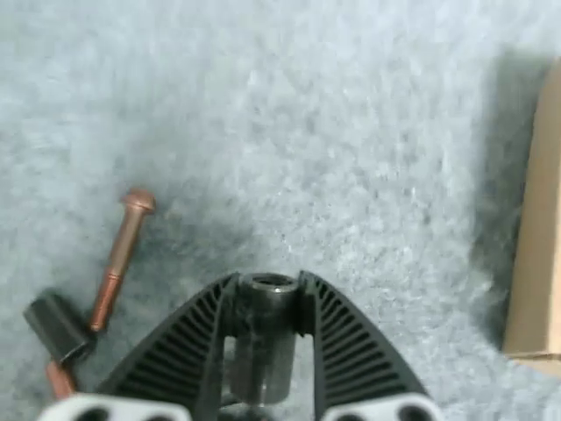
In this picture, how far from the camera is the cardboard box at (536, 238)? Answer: 18.3 cm
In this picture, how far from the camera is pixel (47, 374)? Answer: 18.5 cm
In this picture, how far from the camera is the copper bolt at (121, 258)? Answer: 20.1 cm
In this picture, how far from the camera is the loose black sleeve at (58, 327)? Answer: 18.7 cm
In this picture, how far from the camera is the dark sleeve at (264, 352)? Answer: 11.8 cm
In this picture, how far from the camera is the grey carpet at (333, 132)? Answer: 22.4 cm
